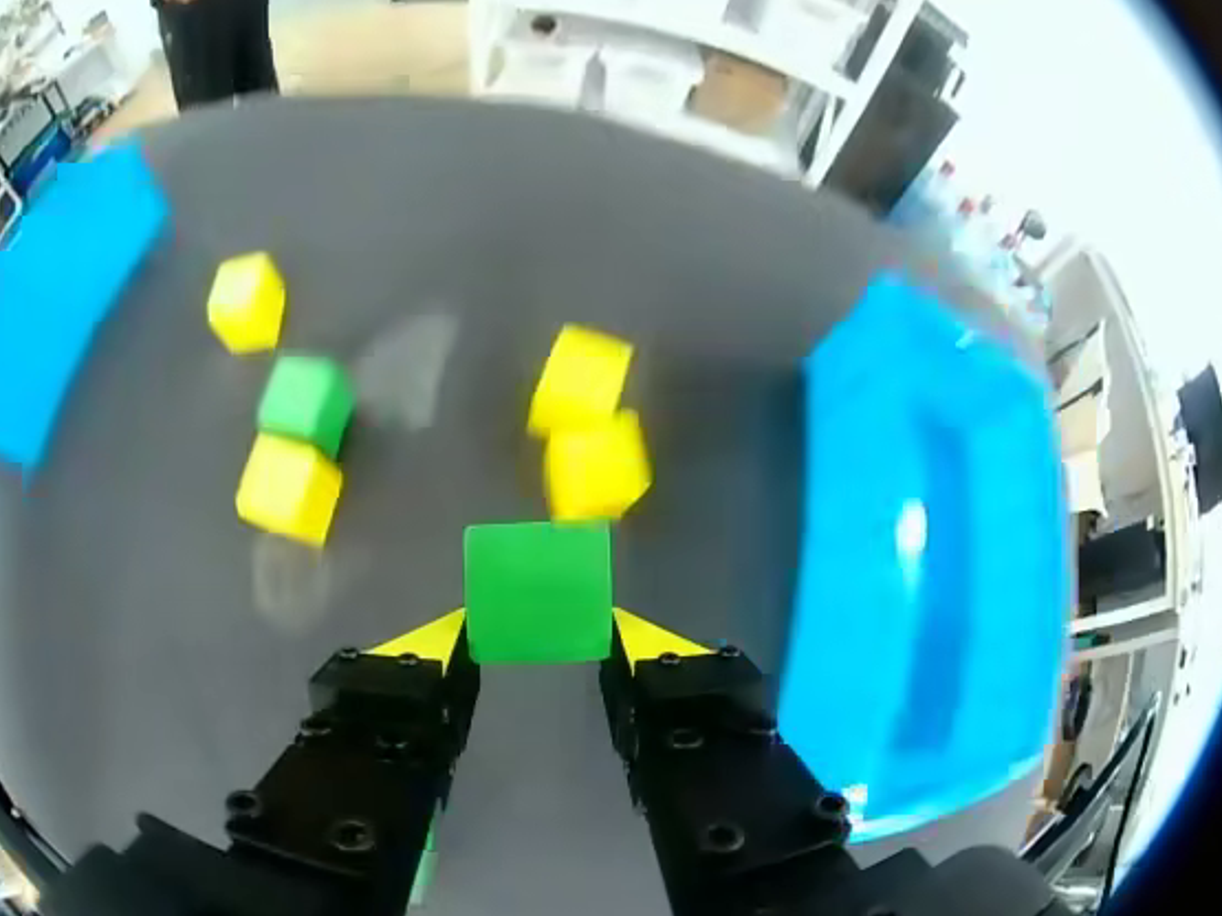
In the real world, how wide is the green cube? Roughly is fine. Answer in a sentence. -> The estimated width of the green cube is 0.03 meters.
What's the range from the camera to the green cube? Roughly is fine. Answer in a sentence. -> The camera sees the green cube at a depth of 0.11 meters.
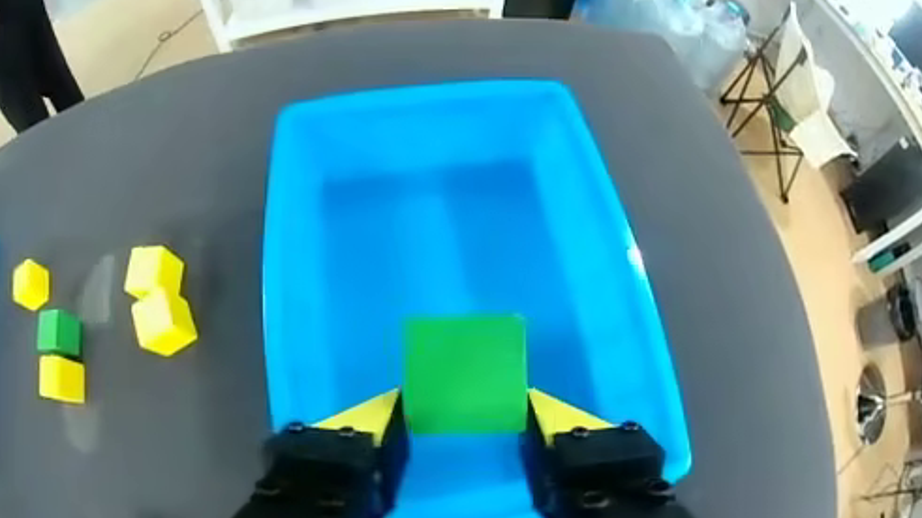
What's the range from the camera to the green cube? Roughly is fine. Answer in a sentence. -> The camera sees the green cube at a depth of 0.11 meters.
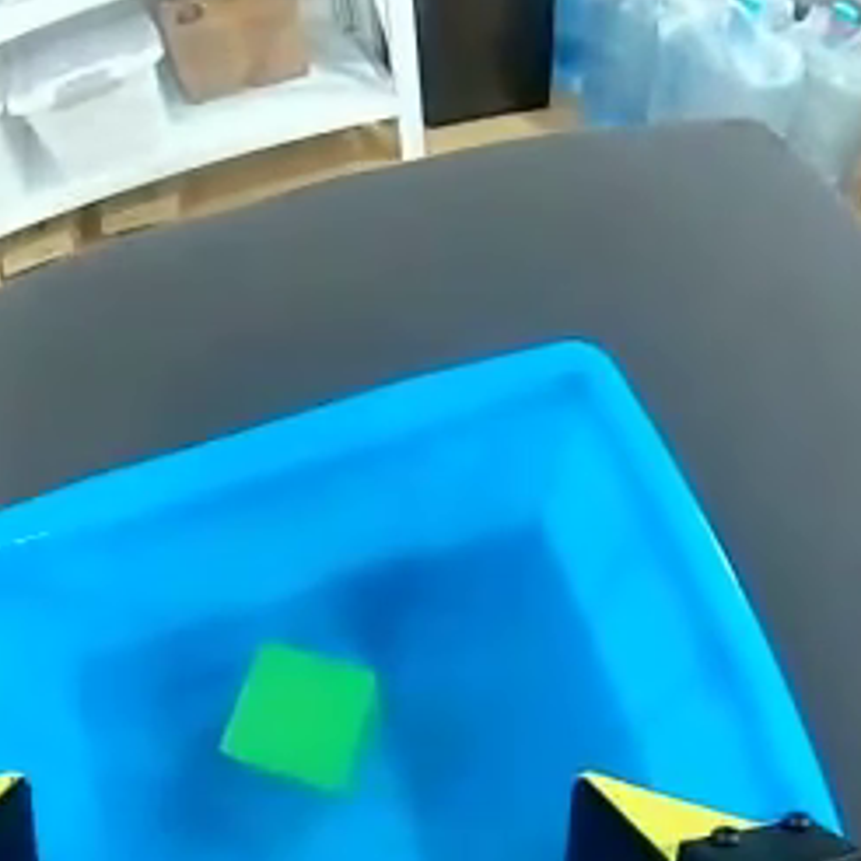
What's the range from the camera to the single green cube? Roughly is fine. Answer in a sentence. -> The camera sees the single green cube at a depth of 0.17 meters.
